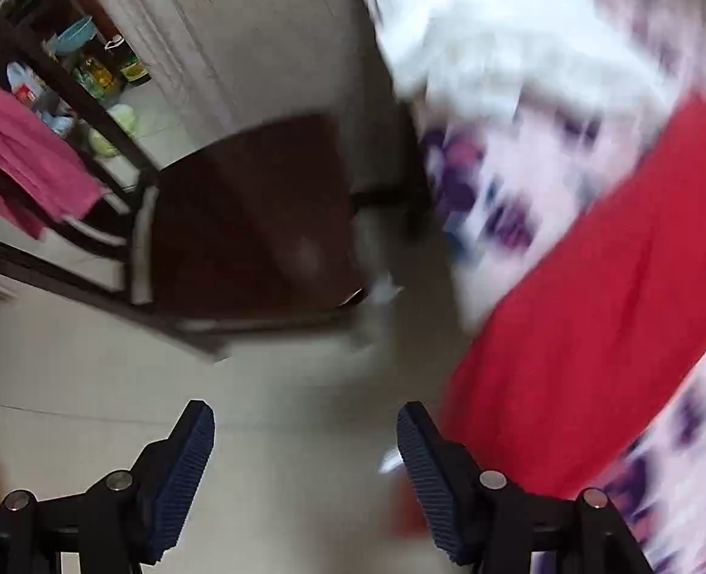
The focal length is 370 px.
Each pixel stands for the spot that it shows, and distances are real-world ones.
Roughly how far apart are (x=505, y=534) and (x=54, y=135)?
2.183 feet

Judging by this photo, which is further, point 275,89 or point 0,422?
point 0,422

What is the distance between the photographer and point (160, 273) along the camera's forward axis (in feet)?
1.906

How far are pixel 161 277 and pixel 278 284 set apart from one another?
8.46 inches

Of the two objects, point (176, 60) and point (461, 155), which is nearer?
point (461, 155)

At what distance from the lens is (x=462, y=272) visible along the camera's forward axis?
16.5 centimetres

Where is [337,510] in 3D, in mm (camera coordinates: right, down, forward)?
(-21, 503, 732)

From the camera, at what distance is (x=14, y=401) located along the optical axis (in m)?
0.908

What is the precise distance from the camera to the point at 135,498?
0.205 feet

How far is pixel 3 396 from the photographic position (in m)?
0.924

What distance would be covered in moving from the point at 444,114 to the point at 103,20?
2072 millimetres

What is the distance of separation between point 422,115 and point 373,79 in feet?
1.768

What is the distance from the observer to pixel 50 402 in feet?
2.919

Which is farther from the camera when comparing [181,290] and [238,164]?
[238,164]

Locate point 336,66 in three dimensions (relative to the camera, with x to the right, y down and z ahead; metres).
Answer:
(-0.018, -0.407, 0.599)

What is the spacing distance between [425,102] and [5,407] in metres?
1.637

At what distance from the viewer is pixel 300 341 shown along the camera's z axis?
2.916 ft

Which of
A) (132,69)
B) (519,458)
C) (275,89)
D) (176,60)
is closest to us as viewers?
(519,458)

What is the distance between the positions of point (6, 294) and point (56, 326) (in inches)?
19.55

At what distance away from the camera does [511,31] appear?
150 millimetres

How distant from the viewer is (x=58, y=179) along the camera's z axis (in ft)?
1.379

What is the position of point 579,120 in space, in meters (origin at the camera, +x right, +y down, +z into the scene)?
(0.147, -0.106, 0.187)

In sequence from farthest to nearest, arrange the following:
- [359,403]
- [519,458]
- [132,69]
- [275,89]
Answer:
[132,69] → [359,403] → [275,89] → [519,458]
